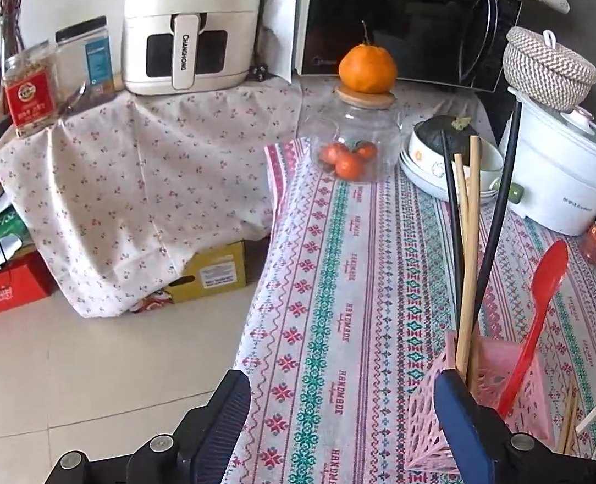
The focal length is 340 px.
Seen from the camera, the spot at pixel (x=202, y=294) lies further off than the spot at pixel (x=76, y=221) by about 8.1 inches.
The range from the camera to the spot at pixel (x=291, y=237) is 15.8 inches.
The front-to-back separation from the spot at pixel (x=337, y=413) back to the spot at pixel (x=213, y=293) is 18.2 inches.
From where the picture was taken, the spot at pixel (x=412, y=249) is about 15.5 inches away.
The camera sees the spot at pixel (x=258, y=359) at a depth of 11.1 inches.
